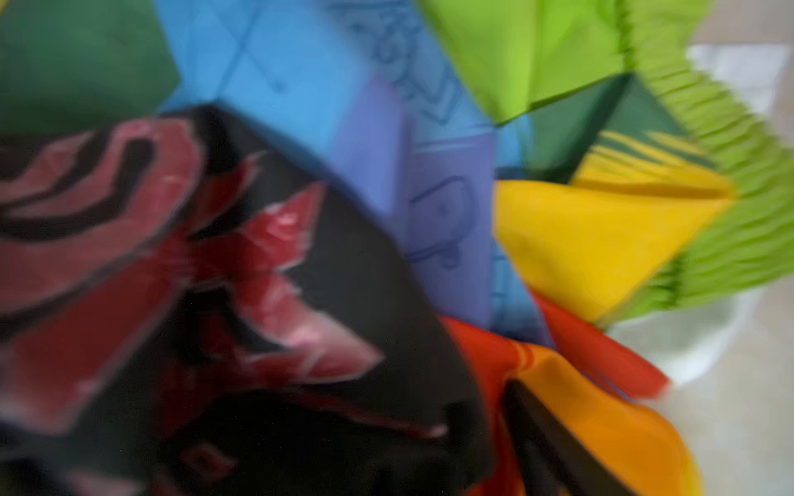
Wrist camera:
tool tip to the lime-green garment at pixel column 527, row 50 along axis (mm) ... 34
horizontal and vertical TCP correction for the lime-green garment at pixel column 527, row 50 (mm) ... 38 right, then 98 up
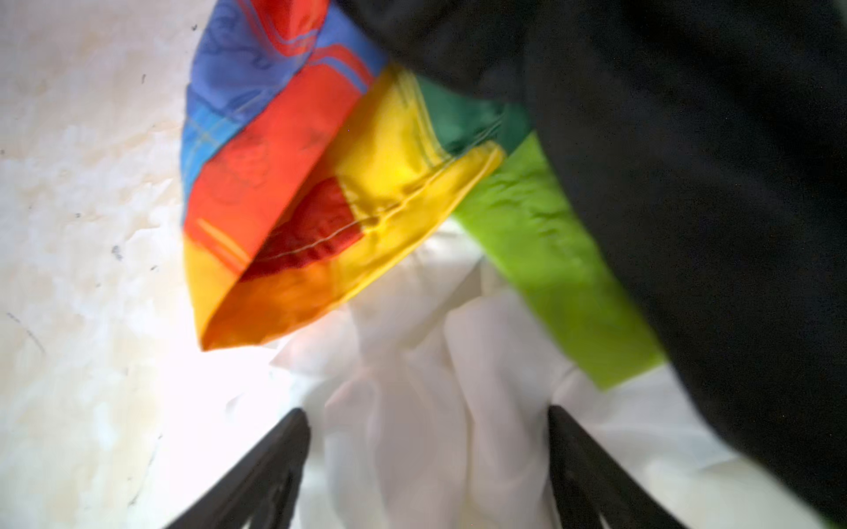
tool tip to the lime-green garment at pixel column 516, row 214 along axis (mm) ... 20
horizontal and vertical TCP correction for the lime-green garment at pixel column 516, row 214 (mm) ... 27 right, then 60 up
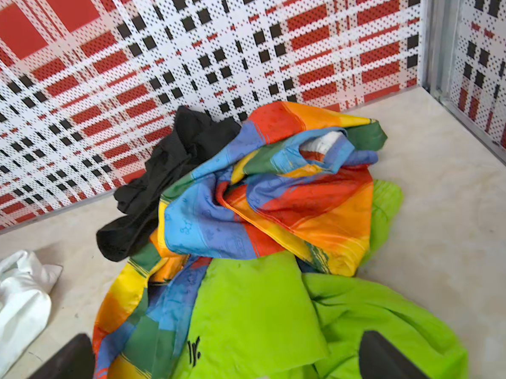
tool tip to the rainbow cloth at pixel column 279, row 193 along axis (mm) ... 264
